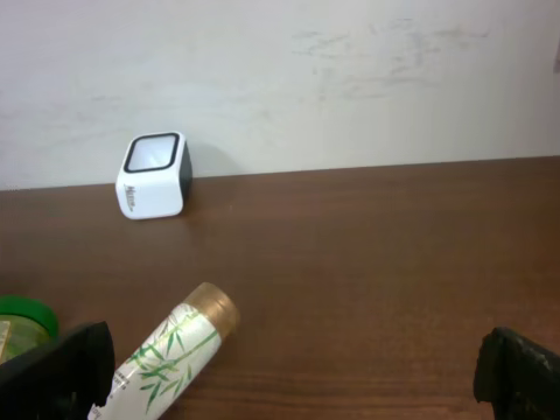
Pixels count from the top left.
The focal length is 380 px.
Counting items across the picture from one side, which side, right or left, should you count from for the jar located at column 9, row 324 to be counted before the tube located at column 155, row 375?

left

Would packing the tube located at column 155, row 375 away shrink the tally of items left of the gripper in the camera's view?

yes

